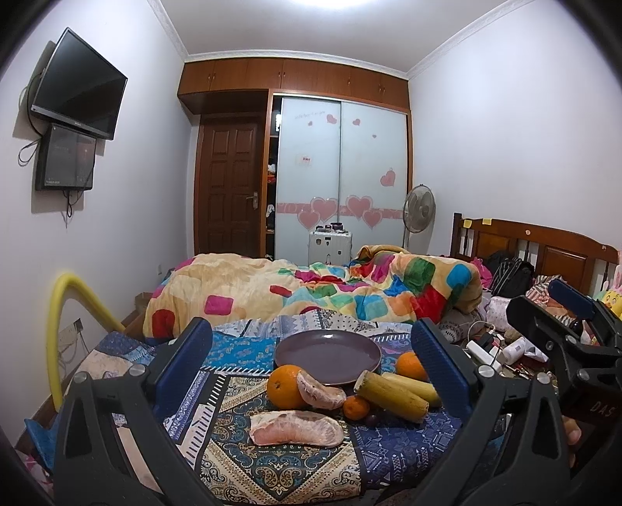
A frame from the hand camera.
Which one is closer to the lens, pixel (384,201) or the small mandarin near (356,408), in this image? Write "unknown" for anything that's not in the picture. small mandarin near (356,408)
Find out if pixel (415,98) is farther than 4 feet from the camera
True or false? true
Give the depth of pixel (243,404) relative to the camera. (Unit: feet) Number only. 0.9
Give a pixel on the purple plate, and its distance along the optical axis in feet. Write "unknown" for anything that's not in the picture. (327,356), 1.4 feet
